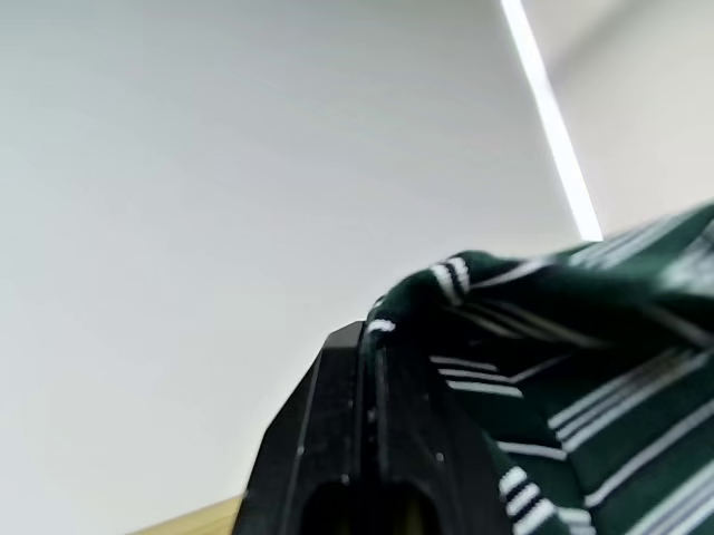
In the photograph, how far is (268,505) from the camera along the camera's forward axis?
0.050 metres

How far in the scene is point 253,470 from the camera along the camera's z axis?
2.18 inches

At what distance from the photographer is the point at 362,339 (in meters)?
0.074

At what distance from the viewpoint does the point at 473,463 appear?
0.186 feet

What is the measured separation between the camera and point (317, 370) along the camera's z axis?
0.068 meters

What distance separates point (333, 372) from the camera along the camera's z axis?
67mm

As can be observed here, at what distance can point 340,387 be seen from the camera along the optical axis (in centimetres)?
6.5
